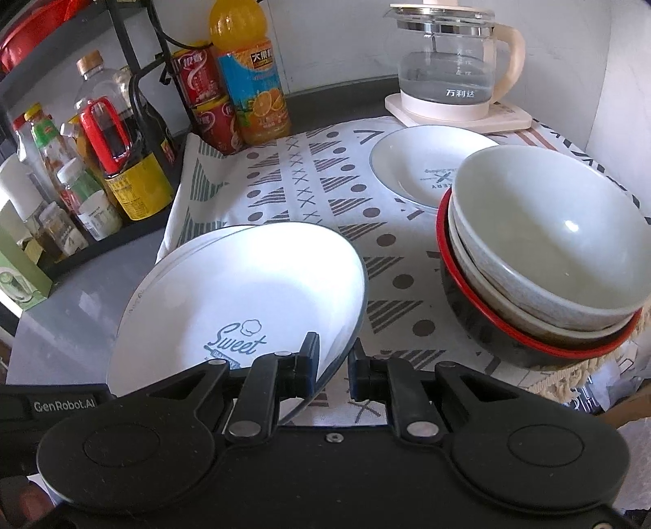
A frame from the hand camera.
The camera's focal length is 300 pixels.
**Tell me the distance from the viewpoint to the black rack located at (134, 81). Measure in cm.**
~22.5 centimetres

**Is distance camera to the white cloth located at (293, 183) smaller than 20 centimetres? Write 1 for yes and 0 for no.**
0

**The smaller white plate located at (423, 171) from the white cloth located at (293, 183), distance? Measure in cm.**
~15.7 centimetres

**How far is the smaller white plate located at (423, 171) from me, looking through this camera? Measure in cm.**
~33.5 centimetres

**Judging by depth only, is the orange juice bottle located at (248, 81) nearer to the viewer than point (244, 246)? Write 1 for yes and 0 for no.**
0

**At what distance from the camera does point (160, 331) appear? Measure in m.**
~0.185 metres

